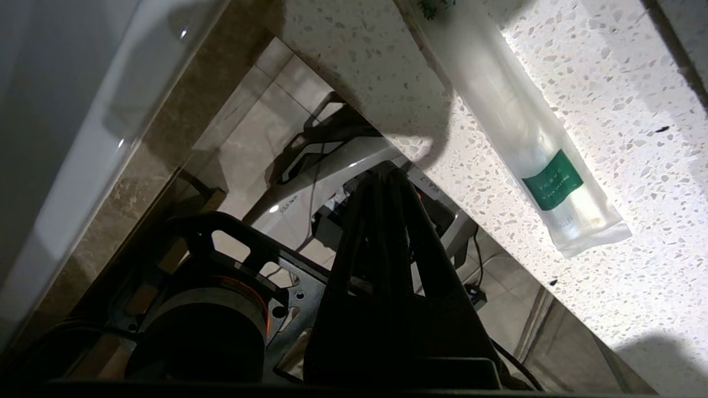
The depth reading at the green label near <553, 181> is 20.1 cm.
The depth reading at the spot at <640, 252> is 23.9 cm.
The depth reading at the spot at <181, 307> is 24.1 cm.
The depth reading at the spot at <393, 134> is 21.2 cm.
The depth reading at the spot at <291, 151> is 118.4 cm.
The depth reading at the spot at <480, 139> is 20.9 cm.
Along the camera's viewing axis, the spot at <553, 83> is 18.7 cm out.
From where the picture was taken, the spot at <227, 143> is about 117.6 cm away.
